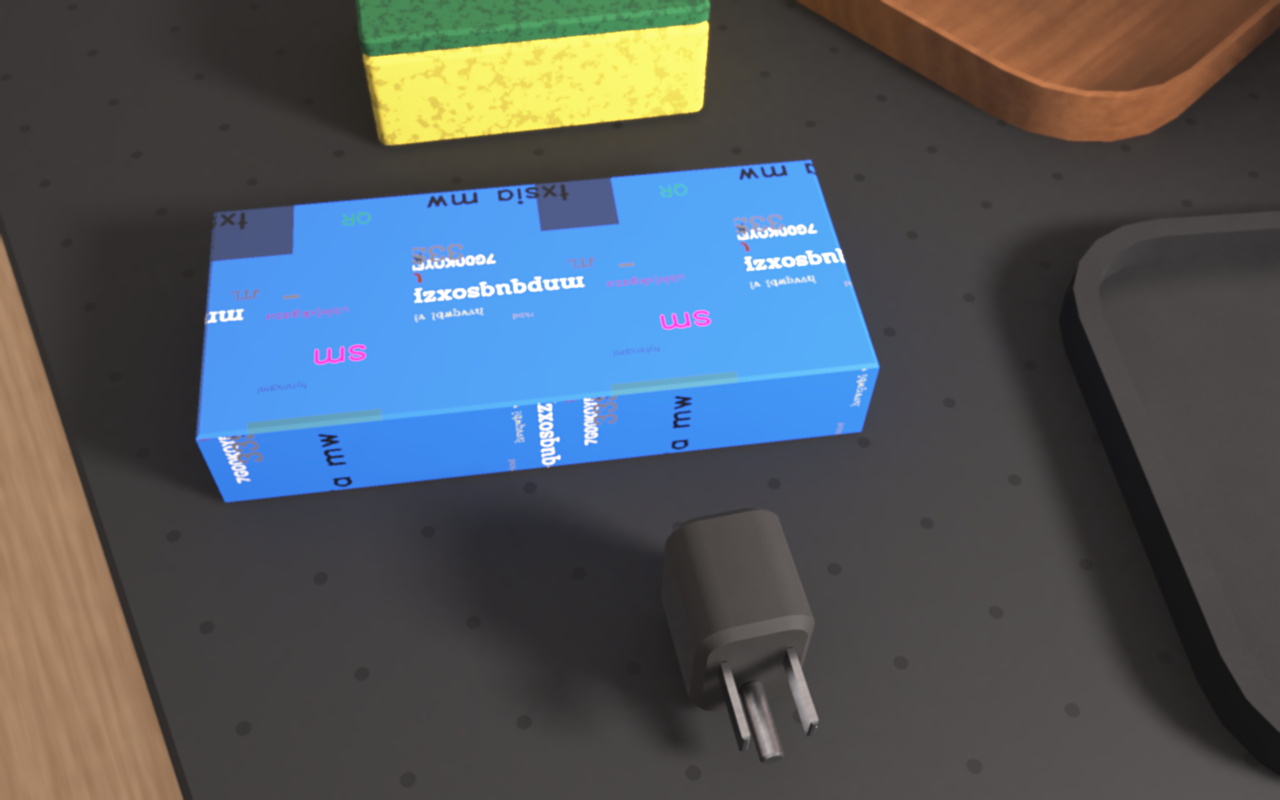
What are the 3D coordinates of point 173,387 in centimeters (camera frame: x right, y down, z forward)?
(-11.1, -0.3, 29.5)

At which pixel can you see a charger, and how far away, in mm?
(739, 621), 222 mm

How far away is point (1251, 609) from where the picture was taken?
0.26 m

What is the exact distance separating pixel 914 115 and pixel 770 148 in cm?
4.5

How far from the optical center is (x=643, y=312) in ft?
0.91

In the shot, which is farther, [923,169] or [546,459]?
[923,169]

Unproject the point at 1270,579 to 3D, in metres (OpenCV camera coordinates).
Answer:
(0.135, 0.038, 0.266)

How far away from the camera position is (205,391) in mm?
262

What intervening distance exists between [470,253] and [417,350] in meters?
0.03

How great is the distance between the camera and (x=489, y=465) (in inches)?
10.97

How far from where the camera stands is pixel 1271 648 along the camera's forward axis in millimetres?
256

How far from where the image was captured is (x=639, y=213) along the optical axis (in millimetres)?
296

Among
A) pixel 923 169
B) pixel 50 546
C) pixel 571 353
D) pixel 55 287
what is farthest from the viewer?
pixel 50 546

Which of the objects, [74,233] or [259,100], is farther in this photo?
[259,100]

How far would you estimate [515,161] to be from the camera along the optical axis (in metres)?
0.34

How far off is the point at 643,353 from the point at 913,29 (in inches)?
6.08

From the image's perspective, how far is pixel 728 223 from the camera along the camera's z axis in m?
0.29

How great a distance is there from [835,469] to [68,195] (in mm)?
215
